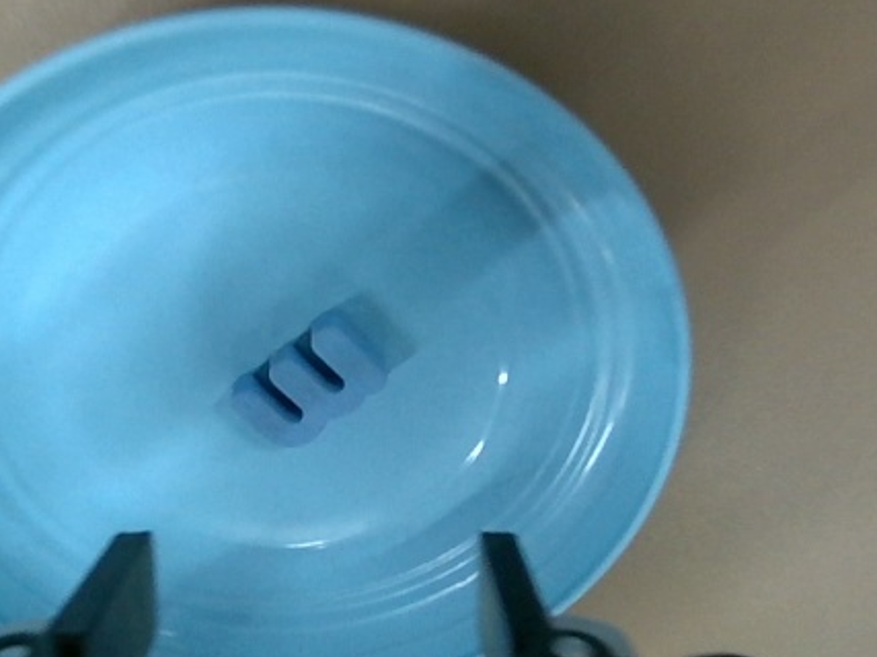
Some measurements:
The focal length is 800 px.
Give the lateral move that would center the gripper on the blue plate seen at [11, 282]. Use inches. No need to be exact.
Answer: left 3 in
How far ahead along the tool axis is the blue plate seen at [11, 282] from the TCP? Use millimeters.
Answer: 26 mm
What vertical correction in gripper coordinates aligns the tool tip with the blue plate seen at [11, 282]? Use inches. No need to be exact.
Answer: up 2 in
